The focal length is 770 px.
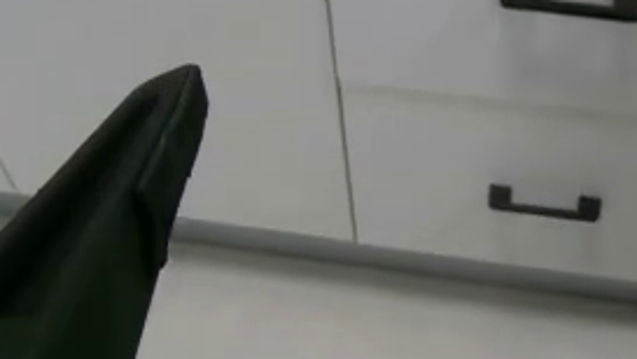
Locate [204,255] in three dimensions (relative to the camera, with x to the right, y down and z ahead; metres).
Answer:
(-0.124, 0.086, 0.916)

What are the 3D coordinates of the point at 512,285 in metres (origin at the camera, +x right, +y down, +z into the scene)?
(0.213, 0.117, 0.826)

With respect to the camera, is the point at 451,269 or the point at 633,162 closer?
the point at 633,162

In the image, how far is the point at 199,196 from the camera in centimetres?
80.7

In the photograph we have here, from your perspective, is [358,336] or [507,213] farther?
[358,336]

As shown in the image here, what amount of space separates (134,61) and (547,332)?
0.48m

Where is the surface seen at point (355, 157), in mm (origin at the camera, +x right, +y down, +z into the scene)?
(36, -19, 698)

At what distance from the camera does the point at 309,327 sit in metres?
0.84

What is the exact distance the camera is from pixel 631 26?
522mm

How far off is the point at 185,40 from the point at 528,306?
0.45 m

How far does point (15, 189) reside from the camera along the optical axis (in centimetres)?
89.1

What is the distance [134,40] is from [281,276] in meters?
0.32

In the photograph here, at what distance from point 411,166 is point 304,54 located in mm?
141

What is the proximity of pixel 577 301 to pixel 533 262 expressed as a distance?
0.403ft

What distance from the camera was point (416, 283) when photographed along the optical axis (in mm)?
852

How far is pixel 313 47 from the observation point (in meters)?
0.62

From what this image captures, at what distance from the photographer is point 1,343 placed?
0.275ft

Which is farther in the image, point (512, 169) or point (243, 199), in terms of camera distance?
point (243, 199)

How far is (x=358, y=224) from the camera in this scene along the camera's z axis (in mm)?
763

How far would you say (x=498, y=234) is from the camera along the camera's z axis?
0.72 meters

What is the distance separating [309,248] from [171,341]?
0.558 feet
